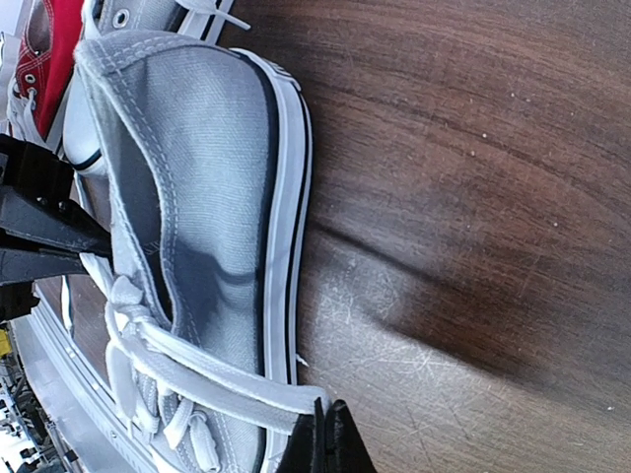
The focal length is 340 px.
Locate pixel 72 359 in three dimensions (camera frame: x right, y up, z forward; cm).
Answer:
(-31.1, -15.7, 32.0)

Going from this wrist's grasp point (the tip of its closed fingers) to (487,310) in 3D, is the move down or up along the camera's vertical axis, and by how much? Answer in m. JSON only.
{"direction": "up", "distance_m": 0.028}

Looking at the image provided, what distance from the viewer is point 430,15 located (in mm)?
94

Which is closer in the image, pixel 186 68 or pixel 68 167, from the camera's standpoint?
pixel 186 68

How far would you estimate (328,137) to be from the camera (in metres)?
0.120

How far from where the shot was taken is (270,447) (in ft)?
0.435

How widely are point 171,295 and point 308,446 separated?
0.065m

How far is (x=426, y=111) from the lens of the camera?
10.2 cm

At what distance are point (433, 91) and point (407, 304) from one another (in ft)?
0.246

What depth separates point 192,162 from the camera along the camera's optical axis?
9.6cm

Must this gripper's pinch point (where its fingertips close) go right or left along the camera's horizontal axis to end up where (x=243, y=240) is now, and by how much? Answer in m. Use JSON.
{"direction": "left", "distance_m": 0.027}

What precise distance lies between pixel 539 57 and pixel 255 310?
130 mm

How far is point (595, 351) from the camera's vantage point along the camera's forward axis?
0.278ft

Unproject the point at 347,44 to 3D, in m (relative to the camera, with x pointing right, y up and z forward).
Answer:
(0.010, 0.070, 0.110)

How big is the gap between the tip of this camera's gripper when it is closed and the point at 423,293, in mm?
53

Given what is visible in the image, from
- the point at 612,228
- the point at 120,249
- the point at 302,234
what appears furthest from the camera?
the point at 302,234

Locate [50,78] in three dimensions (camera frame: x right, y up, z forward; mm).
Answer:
(-196, 113, 169)

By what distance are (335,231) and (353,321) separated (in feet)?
0.118

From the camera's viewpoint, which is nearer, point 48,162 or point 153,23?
point 153,23

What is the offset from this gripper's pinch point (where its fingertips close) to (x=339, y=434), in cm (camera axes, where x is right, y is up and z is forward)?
(0.3, 0.6, -2.1)

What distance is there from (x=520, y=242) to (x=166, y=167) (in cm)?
11.4

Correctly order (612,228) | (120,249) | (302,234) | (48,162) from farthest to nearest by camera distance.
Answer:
(48,162), (302,234), (120,249), (612,228)

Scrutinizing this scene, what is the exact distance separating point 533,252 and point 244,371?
96mm

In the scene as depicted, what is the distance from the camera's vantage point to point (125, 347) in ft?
0.295

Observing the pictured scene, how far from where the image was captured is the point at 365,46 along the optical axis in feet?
0.352

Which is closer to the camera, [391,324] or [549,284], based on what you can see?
[549,284]

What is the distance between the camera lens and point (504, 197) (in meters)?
0.095
